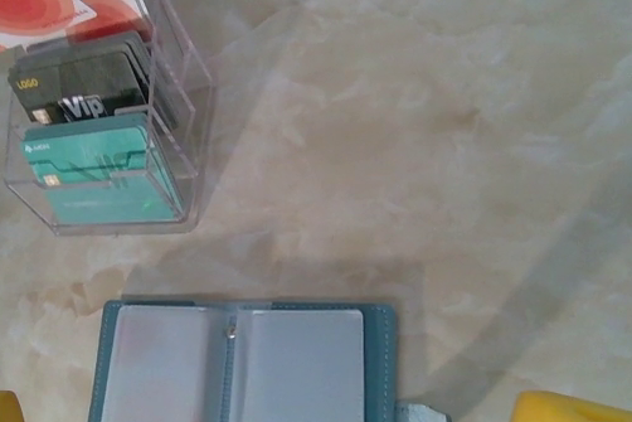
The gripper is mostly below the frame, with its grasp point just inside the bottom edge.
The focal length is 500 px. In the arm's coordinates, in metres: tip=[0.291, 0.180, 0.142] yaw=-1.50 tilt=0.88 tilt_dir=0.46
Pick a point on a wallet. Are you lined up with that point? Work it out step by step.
Wallet: pixel (241, 413)
Going straight down, the gripper lands at: (395, 410)
Error right in the image ≈ -0.069 m
Error up in the image ≈ -0.001 m
Image right, in the arm's axes = (cos(yaw), sin(yaw)) = (cos(-1.50), sin(-1.50)) = (0.071, -0.997)
Image up, in the arm's axes = (-sin(yaw), cos(yaw)) = (0.997, 0.071)
Move = error right * image right + error up * image up = -0.069 * (0.071, -0.997) + (-0.001) * (0.997, 0.071) = (-0.006, 0.069) m
Target = tip + move = (0.291, 0.180) + (-0.006, 0.069) = (0.285, 0.249) m
Length of the move = sqrt((-0.006)^2 + 0.069^2) = 0.069 m
Lined up (within 0.02 m)? 0.069 >= 0.02, so no
